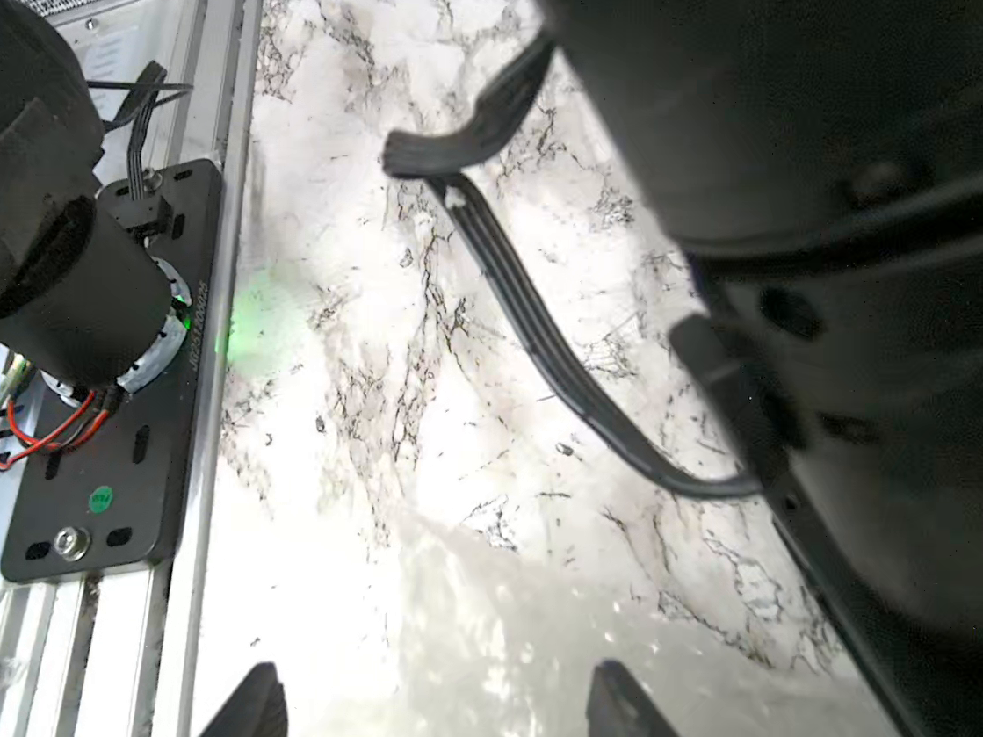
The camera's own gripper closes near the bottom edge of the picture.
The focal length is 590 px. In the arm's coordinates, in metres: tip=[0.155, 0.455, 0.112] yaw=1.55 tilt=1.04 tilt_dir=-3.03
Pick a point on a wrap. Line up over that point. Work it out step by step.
Wrap: pixel (491, 732)
Going straight down, the gripper lands at: (509, 735)
Offset right in the image ~ -0.005 m
Offset up in the image ~ 0.001 m
Image right, in the arm's axes = (cos(yaw), sin(yaw)) = (cos(1.55), sin(1.55)) = (0.021, 1.000)
Image up, in the arm's axes = (-sin(yaw), cos(yaw)) = (-1.000, 0.021)
Move = offset right * image right + offset up * image up = -0.005 * (0.021, 1.000) + 0.001 * (-1.000, 0.021) = (-0.001, -0.005) m
Target = tip + move = (0.155, 0.455) + (-0.001, -0.005) = (0.154, 0.450) m
Distance to move = sqrt((-0.001)**2 + (-0.005)**2) = 0.005 m
Lined up already (within 0.02 m)? 0.005 < 0.02, so yes
